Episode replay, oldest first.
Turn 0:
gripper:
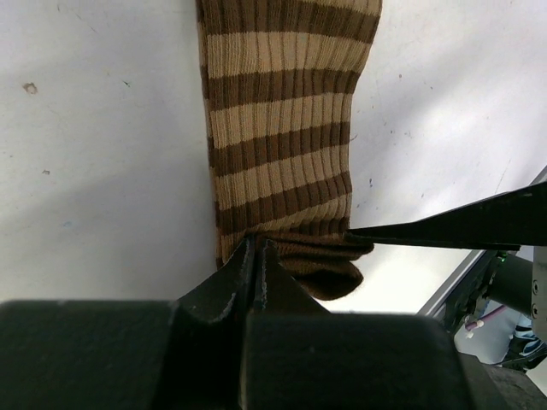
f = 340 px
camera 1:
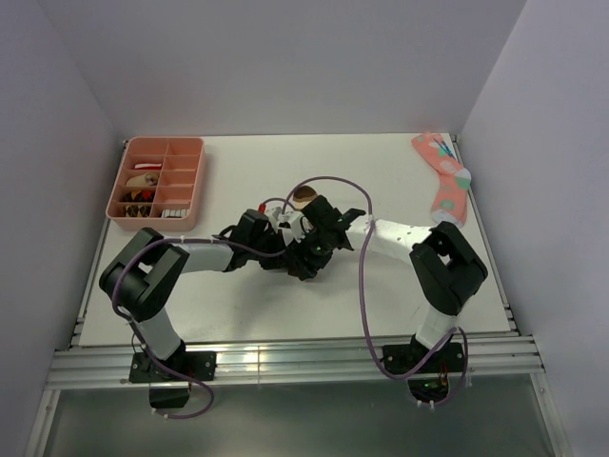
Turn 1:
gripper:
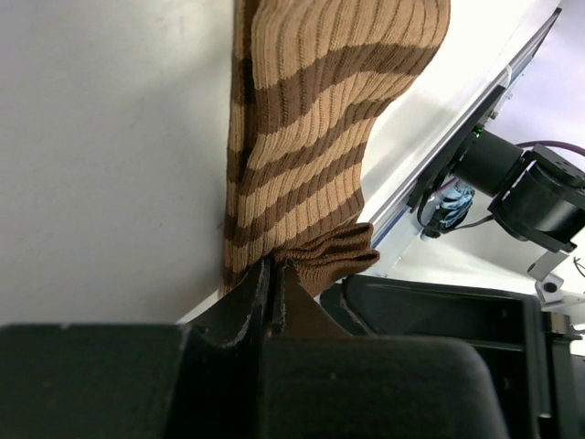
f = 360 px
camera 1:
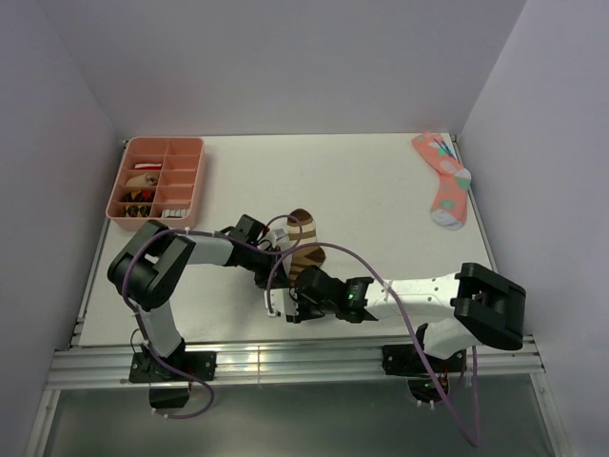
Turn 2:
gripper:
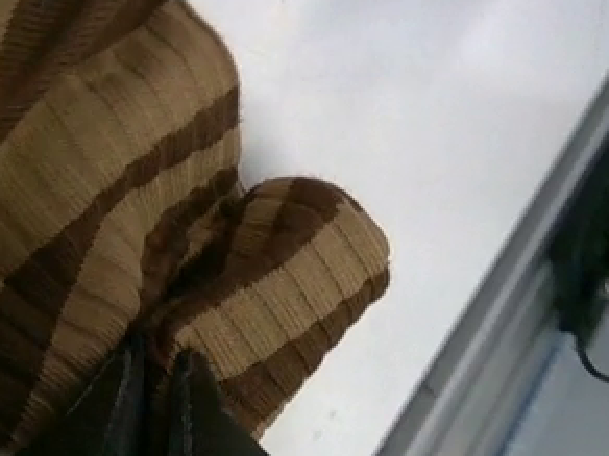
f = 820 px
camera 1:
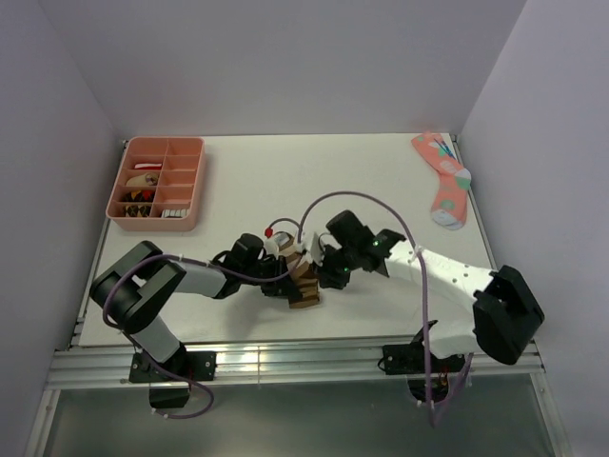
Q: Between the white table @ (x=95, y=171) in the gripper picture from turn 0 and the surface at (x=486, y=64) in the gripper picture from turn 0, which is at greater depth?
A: surface at (x=486, y=64) in the gripper picture from turn 0
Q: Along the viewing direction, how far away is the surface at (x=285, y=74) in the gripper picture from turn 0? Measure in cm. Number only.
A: 13.7
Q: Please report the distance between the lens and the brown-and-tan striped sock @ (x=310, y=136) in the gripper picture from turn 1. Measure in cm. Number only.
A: 10.5
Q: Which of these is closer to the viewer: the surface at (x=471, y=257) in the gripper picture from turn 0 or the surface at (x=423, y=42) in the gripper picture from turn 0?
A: surface at (x=423, y=42) in the gripper picture from turn 0
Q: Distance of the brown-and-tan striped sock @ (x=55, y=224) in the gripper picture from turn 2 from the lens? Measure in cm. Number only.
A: 12.4
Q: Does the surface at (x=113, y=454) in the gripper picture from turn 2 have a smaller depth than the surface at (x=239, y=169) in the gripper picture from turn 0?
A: yes
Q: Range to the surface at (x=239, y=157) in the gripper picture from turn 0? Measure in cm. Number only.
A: 13.5
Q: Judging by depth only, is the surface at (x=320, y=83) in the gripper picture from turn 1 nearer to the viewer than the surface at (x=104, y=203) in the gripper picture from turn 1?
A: no
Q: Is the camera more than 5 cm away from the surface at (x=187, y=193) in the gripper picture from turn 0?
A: yes
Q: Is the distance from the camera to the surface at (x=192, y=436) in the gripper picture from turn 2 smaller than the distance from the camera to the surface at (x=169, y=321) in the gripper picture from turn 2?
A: yes
